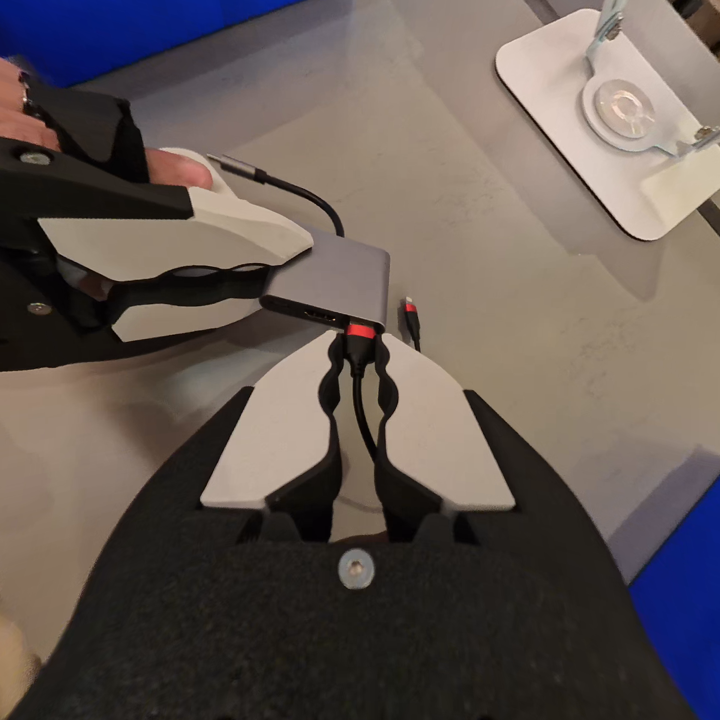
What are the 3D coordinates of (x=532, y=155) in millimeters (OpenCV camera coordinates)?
(152, -181, 267)

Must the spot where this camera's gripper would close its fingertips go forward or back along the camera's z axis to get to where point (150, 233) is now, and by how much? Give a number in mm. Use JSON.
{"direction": "back", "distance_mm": 42}

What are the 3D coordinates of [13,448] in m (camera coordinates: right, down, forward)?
(-0.189, 0.048, 0.164)

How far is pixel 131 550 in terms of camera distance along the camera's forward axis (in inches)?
2.15

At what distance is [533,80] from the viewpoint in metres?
0.278

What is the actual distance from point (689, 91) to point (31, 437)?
0.637 metres

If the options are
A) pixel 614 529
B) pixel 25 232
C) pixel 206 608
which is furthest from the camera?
pixel 614 529

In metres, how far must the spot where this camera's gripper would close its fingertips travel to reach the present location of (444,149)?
0.210

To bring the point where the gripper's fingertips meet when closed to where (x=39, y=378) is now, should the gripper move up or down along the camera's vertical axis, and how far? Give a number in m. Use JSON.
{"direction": "down", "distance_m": 0.021}

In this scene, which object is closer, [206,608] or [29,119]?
[206,608]

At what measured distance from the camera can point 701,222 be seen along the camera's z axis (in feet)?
0.936

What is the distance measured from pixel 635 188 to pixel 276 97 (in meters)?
0.320

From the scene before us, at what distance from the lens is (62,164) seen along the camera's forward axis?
8.2cm

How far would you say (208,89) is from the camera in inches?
8.87

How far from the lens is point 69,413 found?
0.564ft

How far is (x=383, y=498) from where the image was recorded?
0.249ft

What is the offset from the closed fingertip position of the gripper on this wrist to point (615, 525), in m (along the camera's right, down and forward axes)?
(0.181, 0.127, 0.071)

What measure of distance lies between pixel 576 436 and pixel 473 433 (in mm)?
197

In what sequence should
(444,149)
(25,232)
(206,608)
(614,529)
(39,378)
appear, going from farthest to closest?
(444,149)
(614,529)
(39,378)
(25,232)
(206,608)

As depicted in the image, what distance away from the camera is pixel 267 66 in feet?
0.781

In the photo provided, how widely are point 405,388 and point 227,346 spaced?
0.142m

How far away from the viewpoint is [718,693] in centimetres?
13.8

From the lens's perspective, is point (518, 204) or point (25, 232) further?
point (518, 204)

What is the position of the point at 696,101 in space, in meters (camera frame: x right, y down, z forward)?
(0.352, -0.270, 0.316)

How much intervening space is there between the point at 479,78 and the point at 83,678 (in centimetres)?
40.3

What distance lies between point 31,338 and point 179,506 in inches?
4.28

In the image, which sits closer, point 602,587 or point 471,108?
point 602,587
